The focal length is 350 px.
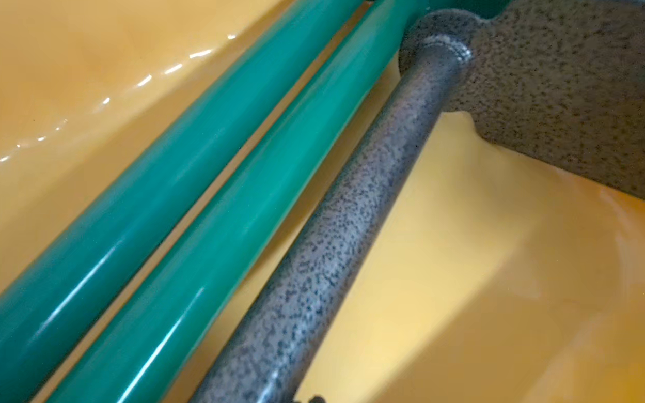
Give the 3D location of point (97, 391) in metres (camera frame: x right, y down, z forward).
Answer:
(-0.055, 0.043, 0.080)

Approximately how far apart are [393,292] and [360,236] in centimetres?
4.9

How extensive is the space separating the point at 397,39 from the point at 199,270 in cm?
12.0

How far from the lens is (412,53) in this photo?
156mm

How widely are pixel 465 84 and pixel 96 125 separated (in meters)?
0.16

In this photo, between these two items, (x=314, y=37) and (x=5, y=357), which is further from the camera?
(x=314, y=37)

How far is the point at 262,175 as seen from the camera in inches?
4.38

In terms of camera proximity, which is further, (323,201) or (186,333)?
(323,201)

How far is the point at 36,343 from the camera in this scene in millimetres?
87

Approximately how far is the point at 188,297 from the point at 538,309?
0.462ft

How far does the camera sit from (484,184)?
16.8cm

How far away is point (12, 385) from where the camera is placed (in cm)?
8.4

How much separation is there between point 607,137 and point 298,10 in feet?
0.42

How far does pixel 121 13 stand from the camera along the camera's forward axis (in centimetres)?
13.5

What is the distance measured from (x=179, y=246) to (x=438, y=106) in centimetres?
10.8

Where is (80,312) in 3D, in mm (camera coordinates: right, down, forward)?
(-68, 29, 93)

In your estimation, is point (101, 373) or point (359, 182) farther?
point (359, 182)

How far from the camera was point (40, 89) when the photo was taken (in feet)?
0.44

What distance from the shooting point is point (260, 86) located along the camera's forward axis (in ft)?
0.42

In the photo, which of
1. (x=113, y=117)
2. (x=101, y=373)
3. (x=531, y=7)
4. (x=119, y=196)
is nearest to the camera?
(x=101, y=373)

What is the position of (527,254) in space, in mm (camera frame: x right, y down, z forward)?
(90, 23, 158)

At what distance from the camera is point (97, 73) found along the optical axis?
0.14 m

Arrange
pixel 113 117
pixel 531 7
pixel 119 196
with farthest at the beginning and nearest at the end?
pixel 113 117 > pixel 531 7 > pixel 119 196
